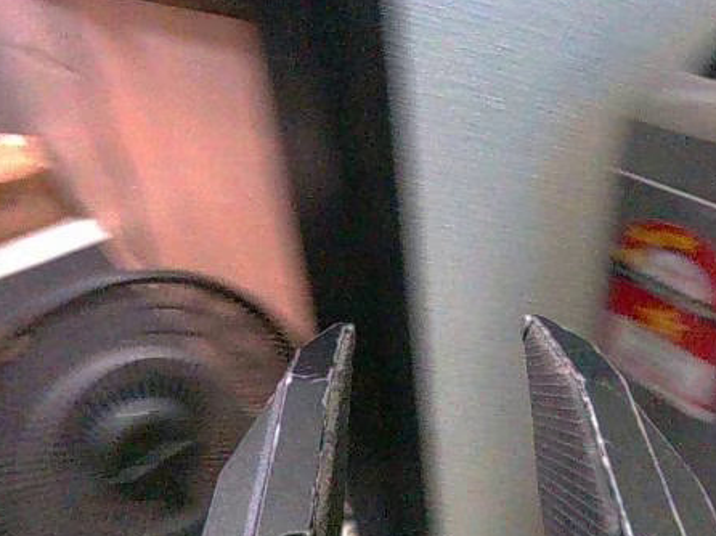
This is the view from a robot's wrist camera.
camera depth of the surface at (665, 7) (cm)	44
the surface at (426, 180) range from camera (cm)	41
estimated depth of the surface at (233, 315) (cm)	55
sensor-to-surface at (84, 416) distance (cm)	51
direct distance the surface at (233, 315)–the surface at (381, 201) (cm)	19
